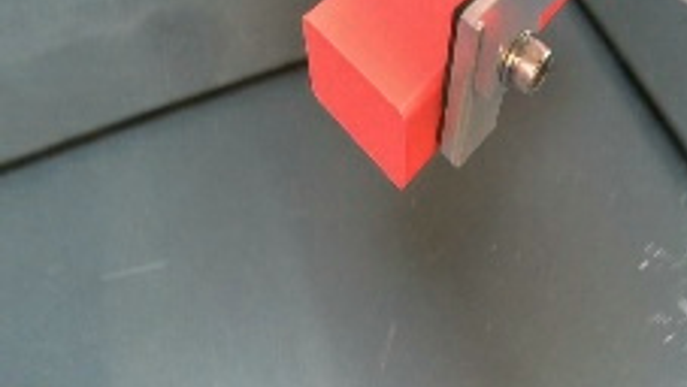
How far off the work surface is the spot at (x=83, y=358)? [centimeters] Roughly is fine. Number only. 0
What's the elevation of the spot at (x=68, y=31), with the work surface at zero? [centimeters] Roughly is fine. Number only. 4
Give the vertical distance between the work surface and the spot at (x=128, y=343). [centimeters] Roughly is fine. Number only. 0
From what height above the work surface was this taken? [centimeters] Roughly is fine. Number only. 21
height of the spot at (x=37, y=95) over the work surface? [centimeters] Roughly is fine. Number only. 2
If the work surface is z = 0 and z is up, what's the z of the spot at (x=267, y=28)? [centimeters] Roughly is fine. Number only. 2
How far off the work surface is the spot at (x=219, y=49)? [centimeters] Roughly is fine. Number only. 2
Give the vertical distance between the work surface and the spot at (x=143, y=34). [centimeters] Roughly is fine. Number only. 3
